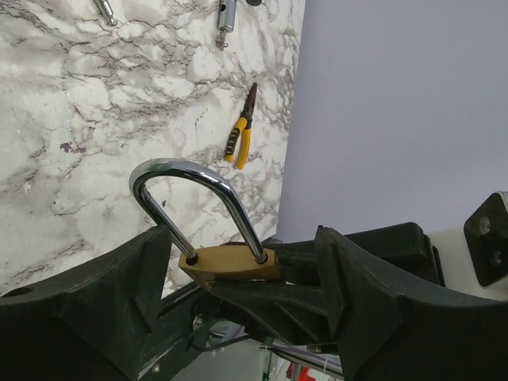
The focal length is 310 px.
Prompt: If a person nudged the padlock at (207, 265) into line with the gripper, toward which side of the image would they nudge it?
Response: Right.

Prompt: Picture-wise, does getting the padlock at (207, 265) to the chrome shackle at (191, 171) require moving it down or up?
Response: Up.

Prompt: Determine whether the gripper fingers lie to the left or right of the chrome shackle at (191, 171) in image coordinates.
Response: Right.

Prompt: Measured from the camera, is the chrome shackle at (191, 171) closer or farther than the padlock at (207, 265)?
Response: Closer.

